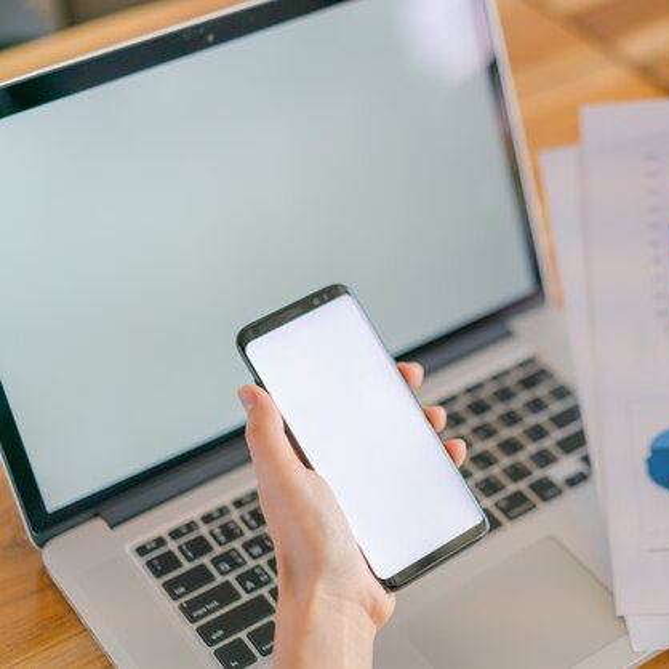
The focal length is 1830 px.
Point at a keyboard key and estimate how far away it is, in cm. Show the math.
Location: (236, 620)
Edges: (202, 637), (269, 604)
Size in pixels = sqrt((269 - 202)^2 + (637 - 604)^2) = 75 px
Physical size: about 3.6 cm
Distance from the camera = focal length * physical size / size in pixels = 1830 * 3.6 / 75 = 87.8 cm
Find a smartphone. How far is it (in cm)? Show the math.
Location: (362, 432)
Edges: (285, 308), (442, 560)
Size in pixels = sqrt((442 - 285)^2 + (560 - 308)^2) = 297 px
Physical size: about 14.3 cm
Distance from the camera = focal length * physical size / size in pixels = 1830 * 14.3 / 297 = 88.1 cm
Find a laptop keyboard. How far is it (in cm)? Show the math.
Location: (495, 471)
Edges: (172, 602), (578, 410)
Size in pixels = sqrt((578 - 172)^2 + (602 - 410)^2) = 449 px
Physical size: about 23.1 cm
Distance from the camera = focal length * physical size / size in pixels = 1830 * 23.1 / 449 = 94.1 cm
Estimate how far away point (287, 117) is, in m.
0.943
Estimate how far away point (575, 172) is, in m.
1.016
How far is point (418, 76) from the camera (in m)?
0.972
